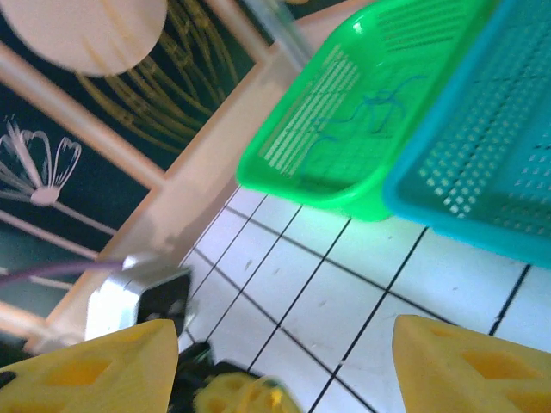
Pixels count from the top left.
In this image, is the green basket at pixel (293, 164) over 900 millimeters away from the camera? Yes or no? No
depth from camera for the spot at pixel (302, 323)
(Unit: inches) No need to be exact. Roughly 16 inches.
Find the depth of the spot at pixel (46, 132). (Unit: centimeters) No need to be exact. About 56 centimeters from the camera.
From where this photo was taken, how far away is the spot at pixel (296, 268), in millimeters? Roughly 453 millimeters from the viewpoint.
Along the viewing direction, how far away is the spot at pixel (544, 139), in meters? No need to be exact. The spot at pixel (544, 139) sits about 0.33 meters away.
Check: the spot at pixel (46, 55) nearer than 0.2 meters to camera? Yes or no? No
